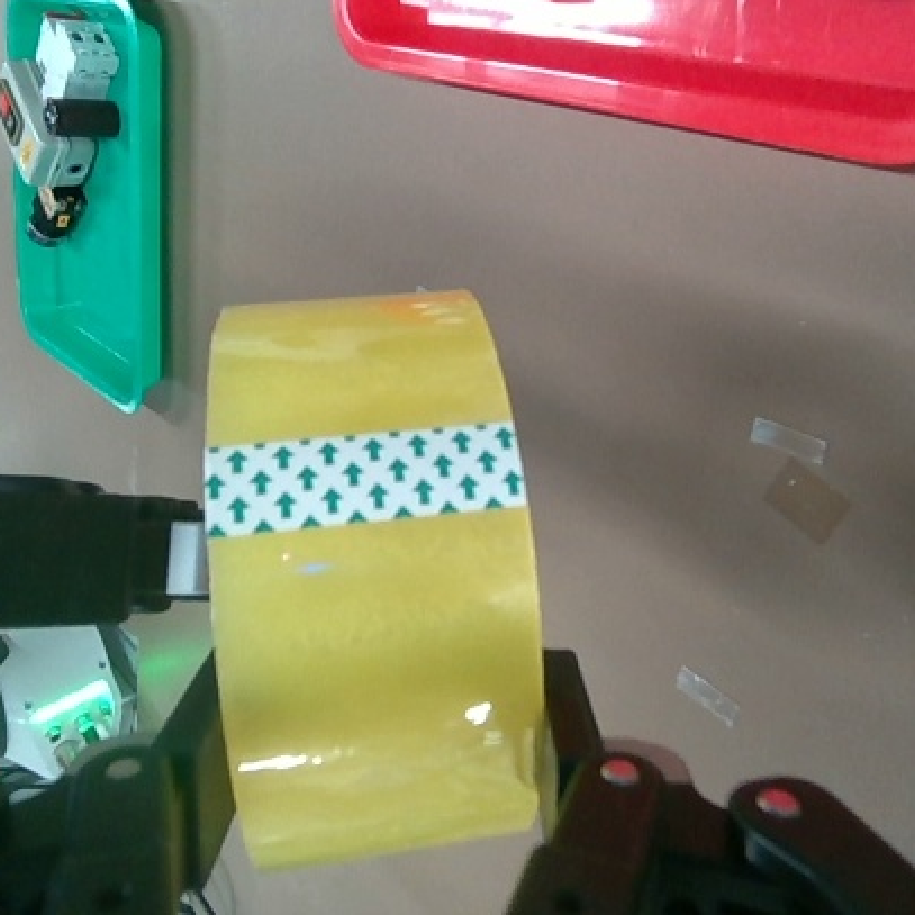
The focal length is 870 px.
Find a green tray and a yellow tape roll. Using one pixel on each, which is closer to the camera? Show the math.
Green tray: pixel (88, 291), depth: about 81.0 cm
Yellow tape roll: pixel (369, 527), depth: about 12.5 cm
Depths: 12.5 < 81.0
Answer: yellow tape roll
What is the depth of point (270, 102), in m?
0.56
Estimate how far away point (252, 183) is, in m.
0.59
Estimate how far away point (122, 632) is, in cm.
90.2
